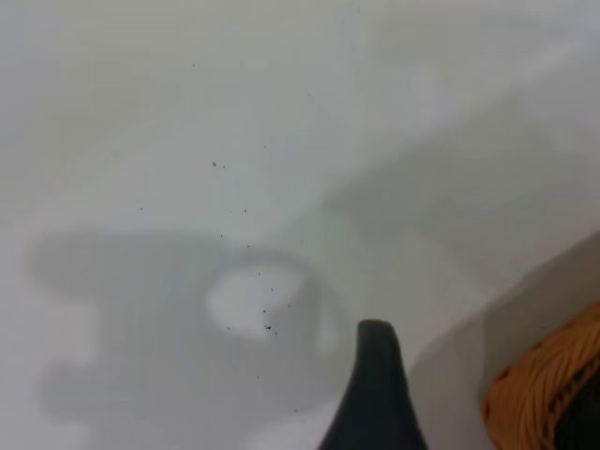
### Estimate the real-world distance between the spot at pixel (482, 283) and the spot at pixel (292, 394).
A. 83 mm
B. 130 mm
B

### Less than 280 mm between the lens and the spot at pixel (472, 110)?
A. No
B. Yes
A

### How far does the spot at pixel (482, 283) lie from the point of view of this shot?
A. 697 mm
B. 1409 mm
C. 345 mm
C

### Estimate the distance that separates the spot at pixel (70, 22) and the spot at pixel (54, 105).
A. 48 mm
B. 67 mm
A

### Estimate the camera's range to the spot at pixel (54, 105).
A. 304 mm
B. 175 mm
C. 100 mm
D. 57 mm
A

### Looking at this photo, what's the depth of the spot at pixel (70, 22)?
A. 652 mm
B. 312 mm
B

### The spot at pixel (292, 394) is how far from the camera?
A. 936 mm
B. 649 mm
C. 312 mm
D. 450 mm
C

